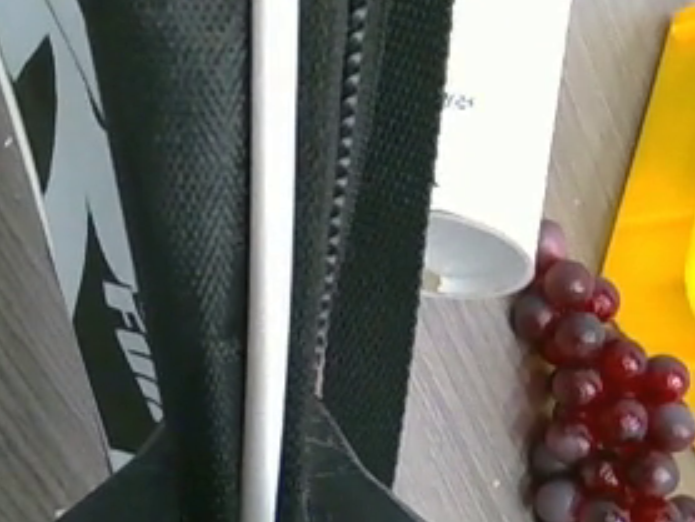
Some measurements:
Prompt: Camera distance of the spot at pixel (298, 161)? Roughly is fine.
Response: 0.09 metres

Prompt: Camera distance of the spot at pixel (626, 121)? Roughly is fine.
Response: 0.54 metres

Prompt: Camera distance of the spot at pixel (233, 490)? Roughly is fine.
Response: 0.09 metres

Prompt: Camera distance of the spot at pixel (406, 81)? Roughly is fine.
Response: 0.12 metres

